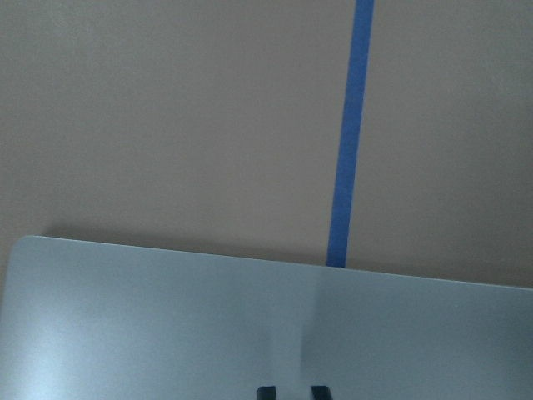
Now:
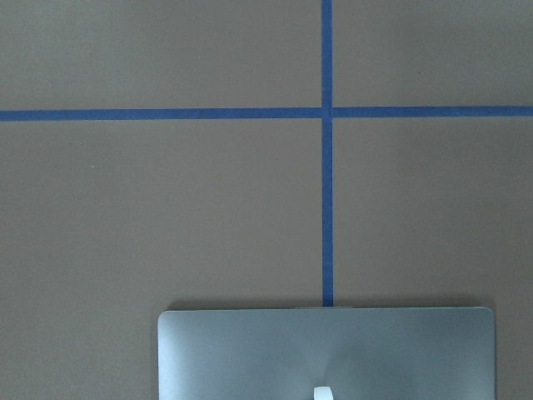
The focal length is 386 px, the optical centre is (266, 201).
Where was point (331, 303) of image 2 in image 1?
[341, 263]
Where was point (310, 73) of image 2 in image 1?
out of view
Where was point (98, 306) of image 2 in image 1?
out of view
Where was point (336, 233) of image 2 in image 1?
[364, 142]
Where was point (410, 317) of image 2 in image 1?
[486, 304]
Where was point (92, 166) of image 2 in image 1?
out of view
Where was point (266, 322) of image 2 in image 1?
[217, 281]
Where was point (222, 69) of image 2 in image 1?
out of view
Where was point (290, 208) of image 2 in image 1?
[288, 88]
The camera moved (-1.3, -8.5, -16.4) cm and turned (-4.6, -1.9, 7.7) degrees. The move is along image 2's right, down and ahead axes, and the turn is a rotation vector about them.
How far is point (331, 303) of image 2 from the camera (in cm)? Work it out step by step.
In image 1: (341, 263)
Lens distortion: small
Without the rotation = (341, 263) rotated by (4.6, 1.9, -7.7) degrees = (359, 221)
Disparity in y = 221 - 303 = -82 px
Pixels from centre = 221 - 201 = 20 px
Depth = (focal length * move down - pixels from centre * move ahead) / disparity = (386 * (-8.5) - 20 * (-16.4)) / (-82) = (-3281 - (-328)) / (-82) = -2953 / (-82) = 36.0 cm
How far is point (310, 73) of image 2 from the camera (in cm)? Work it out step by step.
In image 1: out of view, so can't triangulate
Depth by eye ≈ 36.4 cm
